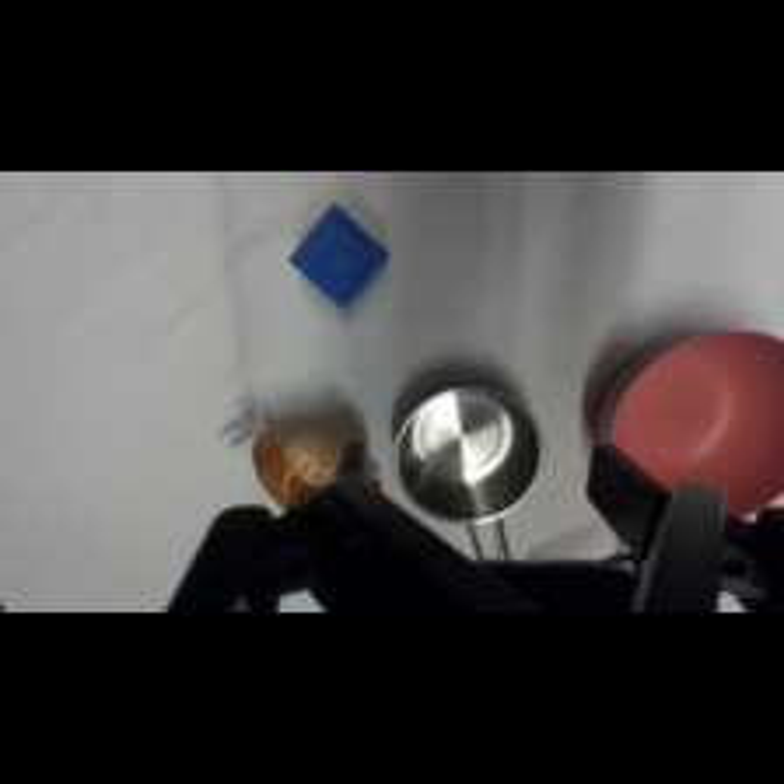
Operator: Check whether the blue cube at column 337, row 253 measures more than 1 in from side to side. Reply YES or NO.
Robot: YES
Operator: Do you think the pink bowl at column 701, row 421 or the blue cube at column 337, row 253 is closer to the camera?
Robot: Should be the blue cube.
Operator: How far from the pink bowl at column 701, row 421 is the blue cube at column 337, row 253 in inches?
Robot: Best guess: 14.5 in.
